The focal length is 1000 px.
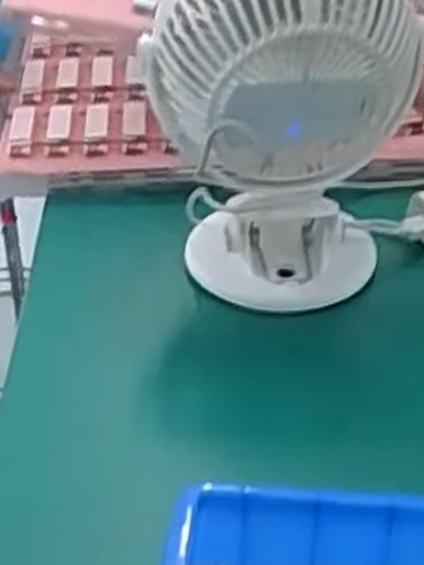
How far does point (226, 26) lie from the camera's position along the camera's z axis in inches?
20.97

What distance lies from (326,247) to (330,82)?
0.12 meters

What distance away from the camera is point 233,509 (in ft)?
1.36

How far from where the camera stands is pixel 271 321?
594 millimetres

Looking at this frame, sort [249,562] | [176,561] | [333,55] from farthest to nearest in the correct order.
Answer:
[333,55] → [249,562] → [176,561]

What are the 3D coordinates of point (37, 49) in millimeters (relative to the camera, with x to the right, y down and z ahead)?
(-143, -187, 840)

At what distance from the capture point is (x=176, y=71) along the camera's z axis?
22.65 inches

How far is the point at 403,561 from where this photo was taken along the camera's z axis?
421 mm

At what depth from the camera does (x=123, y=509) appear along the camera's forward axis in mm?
643

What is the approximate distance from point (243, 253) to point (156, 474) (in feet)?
0.49

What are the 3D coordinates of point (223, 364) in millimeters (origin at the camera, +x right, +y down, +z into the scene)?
(7, 48, 595)

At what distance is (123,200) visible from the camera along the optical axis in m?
0.72

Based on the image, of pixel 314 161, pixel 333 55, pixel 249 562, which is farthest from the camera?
pixel 314 161

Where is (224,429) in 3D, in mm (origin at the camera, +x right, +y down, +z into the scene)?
(8, 90, 613)

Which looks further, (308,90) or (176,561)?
(308,90)

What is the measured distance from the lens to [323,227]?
63.1 centimetres

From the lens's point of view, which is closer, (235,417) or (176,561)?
(176,561)

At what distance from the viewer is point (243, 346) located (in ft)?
1.94

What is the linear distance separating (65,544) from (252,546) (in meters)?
0.26

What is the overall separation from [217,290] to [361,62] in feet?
0.53

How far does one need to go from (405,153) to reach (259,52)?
0.740ft

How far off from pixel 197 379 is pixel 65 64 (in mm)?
364
